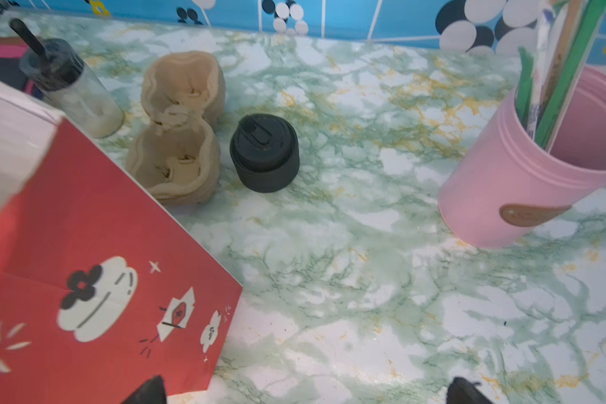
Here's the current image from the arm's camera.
> Which sideways nudge to the black sip lid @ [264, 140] is the risky one with the brown cup carrier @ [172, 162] nearby, right or left from the camera's view?
left
> If a flashlight at the black sip lid were aimed straight at the brown cup carrier, which way across the photo would its beam point, right or left?
left
